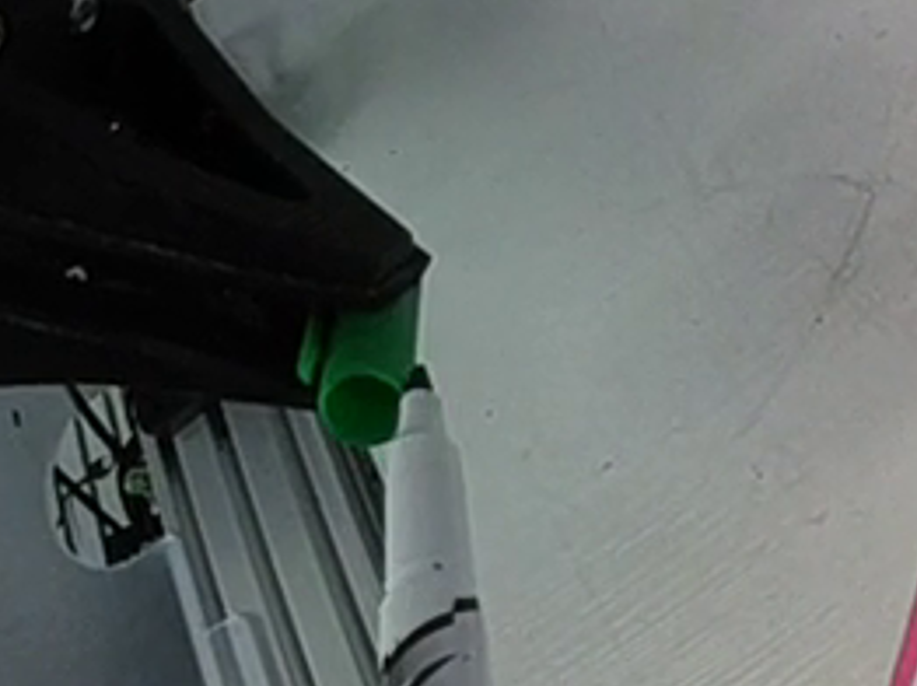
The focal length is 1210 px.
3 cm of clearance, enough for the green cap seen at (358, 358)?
Yes.
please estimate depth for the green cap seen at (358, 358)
14.1 cm.
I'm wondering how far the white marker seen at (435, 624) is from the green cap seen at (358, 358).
4.4 cm.
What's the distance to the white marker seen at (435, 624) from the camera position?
10.2 cm.
